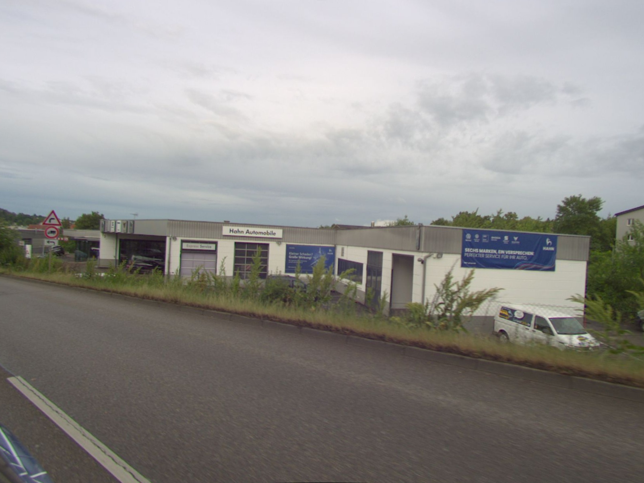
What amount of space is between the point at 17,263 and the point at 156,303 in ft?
61.4

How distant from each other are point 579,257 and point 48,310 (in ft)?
82.0

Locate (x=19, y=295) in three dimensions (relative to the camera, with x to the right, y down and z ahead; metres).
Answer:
(-9.93, 1.71, 13.22)

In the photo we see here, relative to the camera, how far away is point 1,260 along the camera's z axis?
2645 cm

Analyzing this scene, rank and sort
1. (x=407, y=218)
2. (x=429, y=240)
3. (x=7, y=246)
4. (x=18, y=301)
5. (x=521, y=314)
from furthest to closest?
(x=407, y=218), (x=7, y=246), (x=429, y=240), (x=521, y=314), (x=18, y=301)

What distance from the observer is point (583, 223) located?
76.5 metres

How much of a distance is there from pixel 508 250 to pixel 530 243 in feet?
4.87

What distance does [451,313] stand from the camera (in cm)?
2115

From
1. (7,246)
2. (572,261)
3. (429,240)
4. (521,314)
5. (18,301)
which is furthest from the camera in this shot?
(7,246)

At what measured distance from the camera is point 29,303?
434 inches

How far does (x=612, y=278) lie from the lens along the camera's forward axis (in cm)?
3086

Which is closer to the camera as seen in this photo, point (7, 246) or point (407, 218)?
point (7, 246)

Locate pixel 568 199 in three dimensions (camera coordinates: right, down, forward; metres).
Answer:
(49.01, -8.22, 79.40)

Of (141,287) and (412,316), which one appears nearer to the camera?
(141,287)

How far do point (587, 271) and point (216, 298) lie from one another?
2253 centimetres

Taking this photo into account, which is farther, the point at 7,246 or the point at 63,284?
the point at 7,246

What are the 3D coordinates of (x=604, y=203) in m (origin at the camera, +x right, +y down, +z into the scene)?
(54.42, -7.18, 77.09)

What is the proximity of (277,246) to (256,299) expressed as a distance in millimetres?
26895

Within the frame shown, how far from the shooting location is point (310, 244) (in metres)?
37.0

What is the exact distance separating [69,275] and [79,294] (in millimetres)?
4495

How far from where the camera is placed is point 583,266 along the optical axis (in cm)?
2299

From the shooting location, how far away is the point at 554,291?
22.5 m

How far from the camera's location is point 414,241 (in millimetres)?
21577
